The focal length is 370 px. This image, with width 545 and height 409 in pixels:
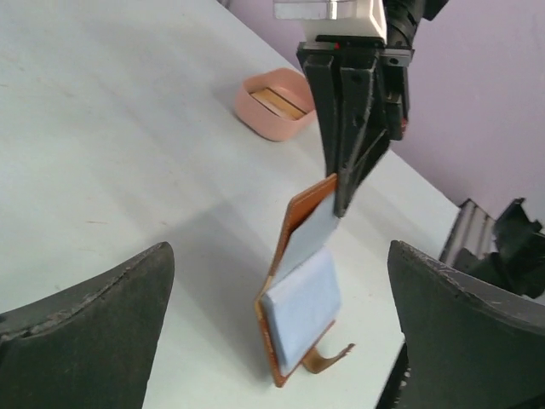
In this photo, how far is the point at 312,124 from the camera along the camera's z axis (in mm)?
630

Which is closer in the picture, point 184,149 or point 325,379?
point 325,379

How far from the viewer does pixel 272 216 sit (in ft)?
1.379

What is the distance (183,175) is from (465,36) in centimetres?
58.2

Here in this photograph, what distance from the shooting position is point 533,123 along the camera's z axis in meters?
0.640

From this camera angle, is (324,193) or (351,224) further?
(351,224)

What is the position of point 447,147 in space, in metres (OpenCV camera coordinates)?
(0.358, -0.116, 0.733)

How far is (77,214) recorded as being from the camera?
0.307 meters

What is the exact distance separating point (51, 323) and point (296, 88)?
0.624m

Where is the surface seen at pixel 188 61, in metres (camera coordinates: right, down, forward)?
(-0.130, -0.222, 0.573)

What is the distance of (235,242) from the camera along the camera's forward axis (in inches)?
14.47

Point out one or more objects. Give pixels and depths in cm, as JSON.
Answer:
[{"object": "pink oval tray", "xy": [258, 118], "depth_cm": 50.9}]

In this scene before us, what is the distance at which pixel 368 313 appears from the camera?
0.387 m

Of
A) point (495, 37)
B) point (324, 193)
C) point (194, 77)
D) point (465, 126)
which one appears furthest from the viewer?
point (465, 126)

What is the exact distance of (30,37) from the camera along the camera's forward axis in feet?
1.416

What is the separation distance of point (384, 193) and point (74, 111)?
44.4 cm

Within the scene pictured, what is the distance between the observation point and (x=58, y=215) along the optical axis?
29.8cm
